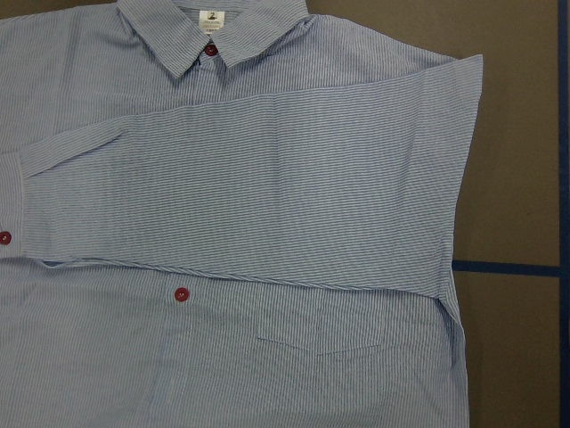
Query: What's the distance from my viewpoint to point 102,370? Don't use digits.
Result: Thirty-seven centimetres.
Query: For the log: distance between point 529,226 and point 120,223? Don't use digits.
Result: Thirty-nine centimetres.
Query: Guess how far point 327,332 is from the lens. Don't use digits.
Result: Thirty-seven centimetres.
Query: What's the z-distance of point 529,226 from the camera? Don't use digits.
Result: Thirty-nine centimetres.
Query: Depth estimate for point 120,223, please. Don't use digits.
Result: Thirty-nine centimetres.
